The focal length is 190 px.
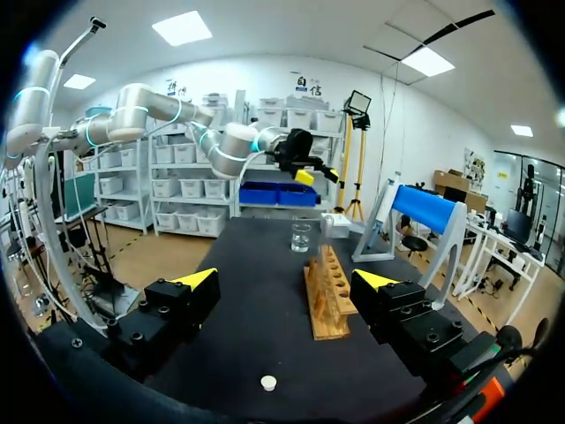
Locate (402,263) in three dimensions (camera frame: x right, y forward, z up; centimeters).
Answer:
(40.0, 53.3, -19.6)

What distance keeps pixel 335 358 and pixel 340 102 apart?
9.054ft

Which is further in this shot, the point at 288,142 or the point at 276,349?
the point at 288,142

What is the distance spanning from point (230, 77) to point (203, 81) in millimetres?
427

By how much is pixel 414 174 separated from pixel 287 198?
2.300 meters

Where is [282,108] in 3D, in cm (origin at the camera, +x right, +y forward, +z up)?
(-3.8, 189.0, 110.7)

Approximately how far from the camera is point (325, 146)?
180.9cm

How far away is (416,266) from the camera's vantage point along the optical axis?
1.813 meters

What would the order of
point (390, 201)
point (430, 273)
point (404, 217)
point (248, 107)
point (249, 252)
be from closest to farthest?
point (430, 273), point (390, 201), point (249, 252), point (404, 217), point (248, 107)

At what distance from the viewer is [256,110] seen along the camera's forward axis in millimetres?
2243

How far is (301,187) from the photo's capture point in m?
2.433

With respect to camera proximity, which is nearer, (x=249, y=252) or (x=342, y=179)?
(x=249, y=252)

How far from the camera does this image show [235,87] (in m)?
2.150

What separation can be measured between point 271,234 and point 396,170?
2.680 m

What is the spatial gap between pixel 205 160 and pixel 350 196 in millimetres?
1995

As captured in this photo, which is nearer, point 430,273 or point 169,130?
point 430,273

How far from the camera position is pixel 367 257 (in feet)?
1.849

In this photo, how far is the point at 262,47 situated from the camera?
1830 mm

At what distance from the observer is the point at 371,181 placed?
2581mm

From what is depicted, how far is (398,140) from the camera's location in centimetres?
245.4

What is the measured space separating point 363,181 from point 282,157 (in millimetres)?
2390

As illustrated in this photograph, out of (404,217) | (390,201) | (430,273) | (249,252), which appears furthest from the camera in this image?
(404,217)

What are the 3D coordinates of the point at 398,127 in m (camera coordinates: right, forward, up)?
(1.796, 2.396, 1.267)
